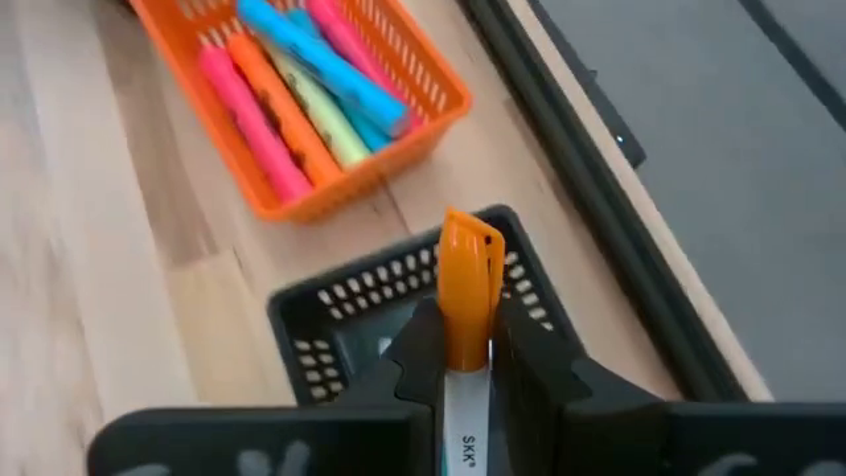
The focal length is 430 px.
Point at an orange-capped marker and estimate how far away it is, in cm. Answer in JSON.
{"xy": [471, 251], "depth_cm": 9.7}
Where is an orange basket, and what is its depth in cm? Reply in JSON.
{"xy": [177, 20], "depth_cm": 23.3}
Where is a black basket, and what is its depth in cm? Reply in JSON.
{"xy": [339, 312], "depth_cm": 21.0}
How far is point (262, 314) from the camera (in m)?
0.224
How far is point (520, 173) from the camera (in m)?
0.254
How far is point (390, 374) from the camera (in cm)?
6.7
